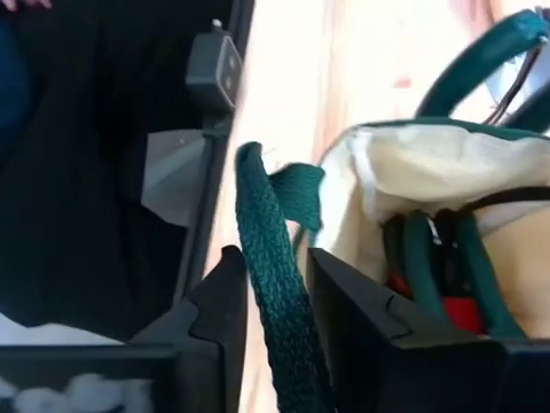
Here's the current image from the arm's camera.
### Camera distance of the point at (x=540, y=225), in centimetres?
18.7

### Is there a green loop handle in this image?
yes

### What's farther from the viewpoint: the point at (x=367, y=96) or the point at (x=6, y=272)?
point at (x=6, y=272)

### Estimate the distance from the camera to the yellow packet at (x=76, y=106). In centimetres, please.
no yellow packet in this image

